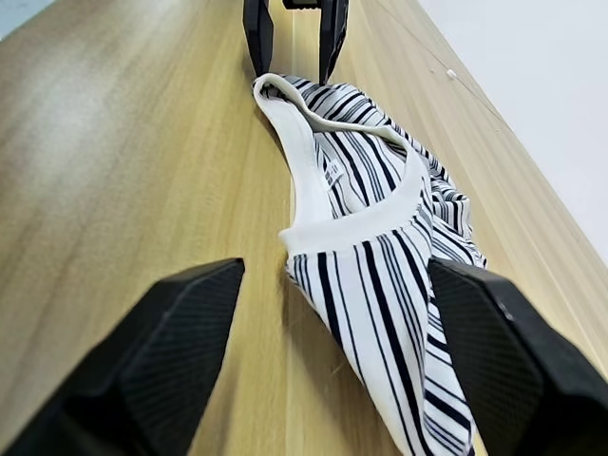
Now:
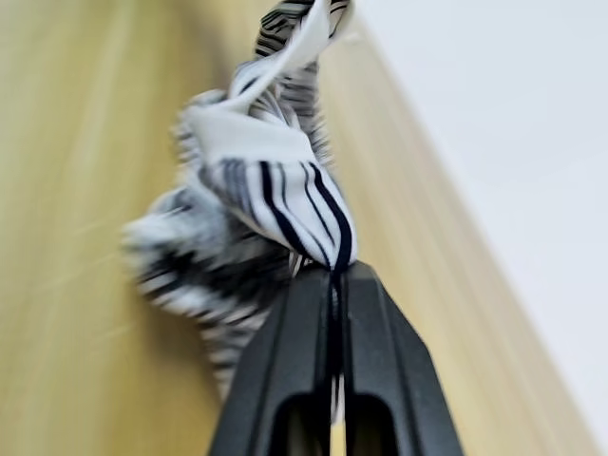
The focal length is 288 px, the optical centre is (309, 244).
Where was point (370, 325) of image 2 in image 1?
on the gripper
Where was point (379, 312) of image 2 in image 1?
on the gripper
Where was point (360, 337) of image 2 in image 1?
on the gripper
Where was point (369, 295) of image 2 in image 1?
on the gripper
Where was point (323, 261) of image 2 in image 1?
moved
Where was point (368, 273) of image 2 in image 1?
on the gripper
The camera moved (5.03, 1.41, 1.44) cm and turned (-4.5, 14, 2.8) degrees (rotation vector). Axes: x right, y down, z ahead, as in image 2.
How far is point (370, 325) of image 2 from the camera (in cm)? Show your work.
Match in image 1: it moves with the camera, so can't triangulate
Estimated depth ≈ 6.5 cm
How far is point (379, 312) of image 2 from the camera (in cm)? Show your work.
Match in image 1: it moves with the camera, so can't triangulate
Estimated depth ≈ 6.8 cm
